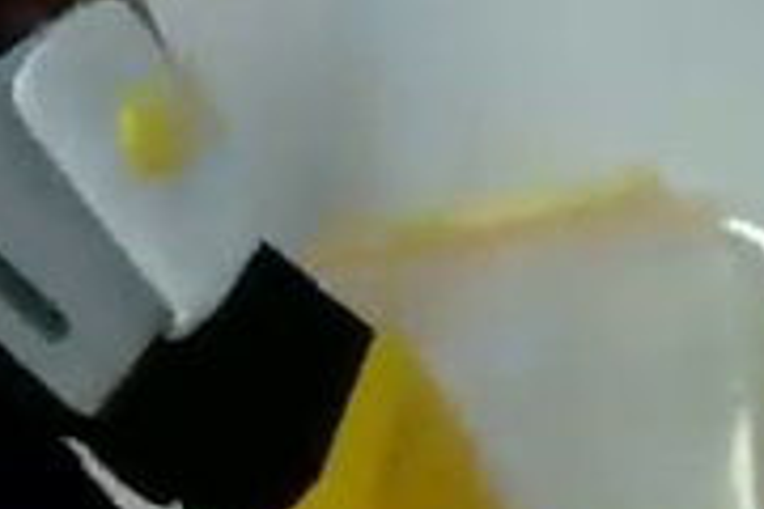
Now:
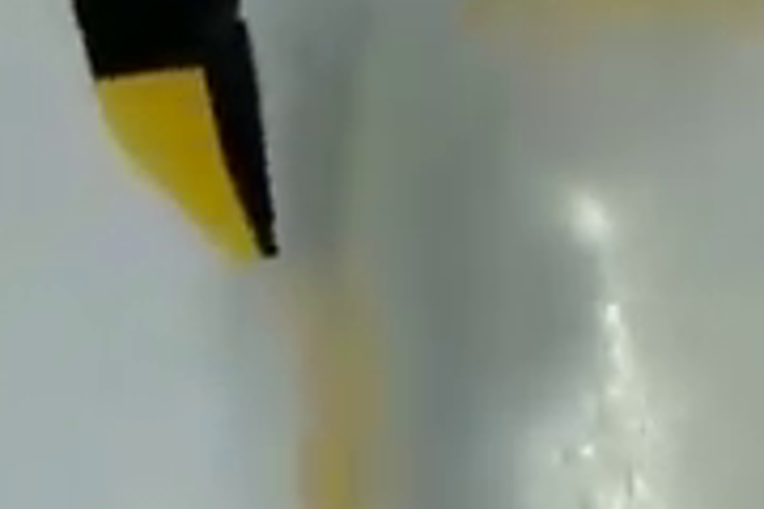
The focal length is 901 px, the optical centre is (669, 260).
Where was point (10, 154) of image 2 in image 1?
hidden
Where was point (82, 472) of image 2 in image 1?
out of view
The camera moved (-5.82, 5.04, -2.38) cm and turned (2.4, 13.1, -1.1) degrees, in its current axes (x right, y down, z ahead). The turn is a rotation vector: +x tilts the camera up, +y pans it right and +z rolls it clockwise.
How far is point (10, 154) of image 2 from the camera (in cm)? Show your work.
Match in image 1: hidden, so can't triangulate
Depth by eye ≈ 23.3 cm
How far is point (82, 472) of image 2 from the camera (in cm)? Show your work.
Match in image 1: out of view, so can't triangulate
Depth by eye ≈ 19.4 cm
